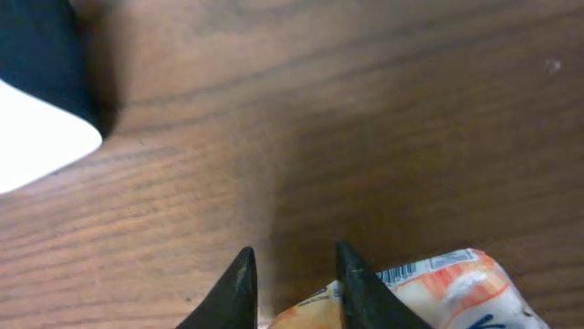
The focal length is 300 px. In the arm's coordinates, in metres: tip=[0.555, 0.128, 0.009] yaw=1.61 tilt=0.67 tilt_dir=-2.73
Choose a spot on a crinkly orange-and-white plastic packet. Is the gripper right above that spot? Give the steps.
Crinkly orange-and-white plastic packet: pixel (438, 288)
Going straight down, the gripper lands at: (300, 265)
Error right in the picture ≈ 0.045 m
Error up in the picture ≈ -0.004 m
Picture right, in the arm's axes = (cos(yaw), sin(yaw)) = (cos(1.61), sin(1.61)) = (-0.039, 0.999)
Picture up, in the arm's axes = (-sin(yaw), cos(yaw)) = (-0.999, -0.039)
Move = error right · picture right + error up · picture up = 0.045 · (-0.039, 0.999) + (-0.004) · (-0.999, -0.039) = (0.002, 0.045) m
Target = tip + move = (0.555, 0.128) + (0.002, 0.045) = (0.557, 0.173) m
Length of the move = √(0.002² + 0.045²) = 0.045 m
Lined up (within 0.02 m)? 0.045 ≥ 0.02, so no
